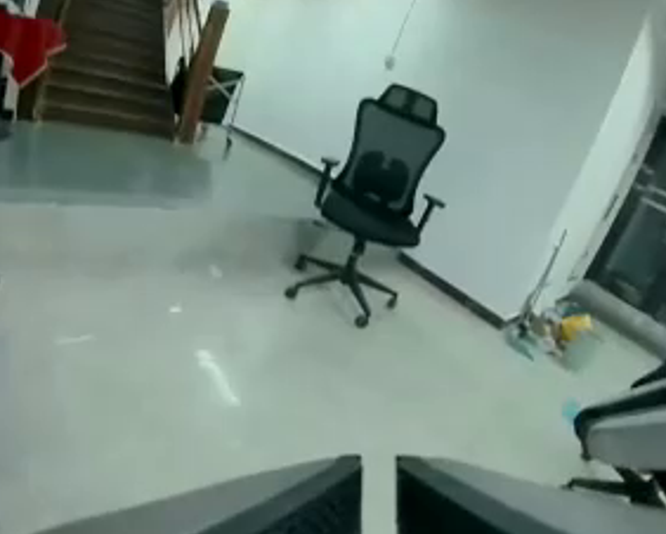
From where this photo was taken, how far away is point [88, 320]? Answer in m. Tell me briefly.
The z-distance from the camera to point [88, 320] is 1.20 metres.
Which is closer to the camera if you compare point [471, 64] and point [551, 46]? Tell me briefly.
Looking at point [471, 64] and point [551, 46], what sits nearer the lens is point [551, 46].
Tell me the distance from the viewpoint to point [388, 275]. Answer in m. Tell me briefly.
Measured from the camera, point [388, 275] is 2.53 metres away.
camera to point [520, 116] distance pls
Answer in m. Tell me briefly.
Along the camera's viewing axis, point [520, 116] is 2.09 metres out.
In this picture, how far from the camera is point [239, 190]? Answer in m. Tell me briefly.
The z-distance from the camera to point [239, 190] is 2.32 metres.
